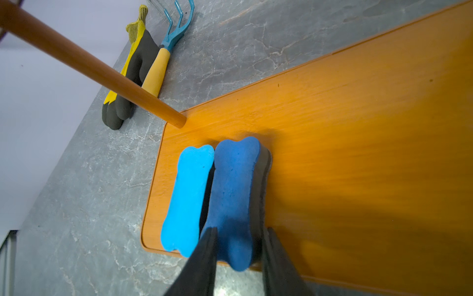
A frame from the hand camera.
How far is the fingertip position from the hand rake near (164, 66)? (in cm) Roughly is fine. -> 27 cm
